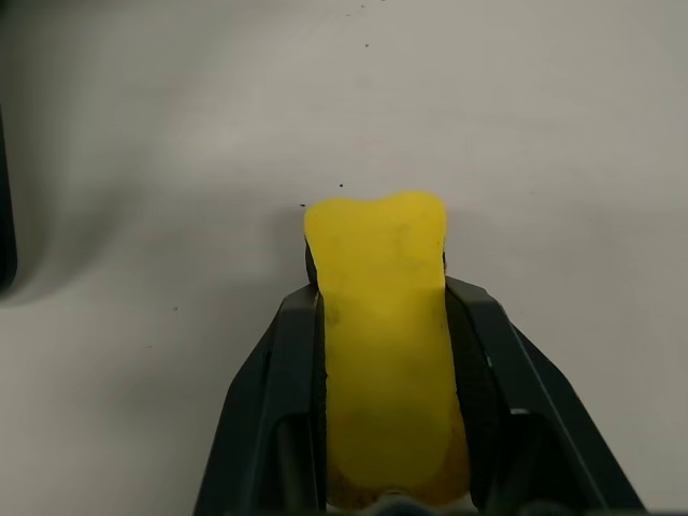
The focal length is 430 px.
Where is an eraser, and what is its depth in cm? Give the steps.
Pixel: (376, 253)
Endpoints: (374, 200), (400, 492)
Size in pixels = √((400 - 374)² + (492 - 200)²) = 293 px
True size ≈ 6.2 cm
Distance from the camera = focal length · true size / size in pixels = 430 · 6.2 / 293 = 9.1 cm
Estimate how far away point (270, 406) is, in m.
0.062
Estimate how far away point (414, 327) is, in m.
0.086
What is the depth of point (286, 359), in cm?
6.8
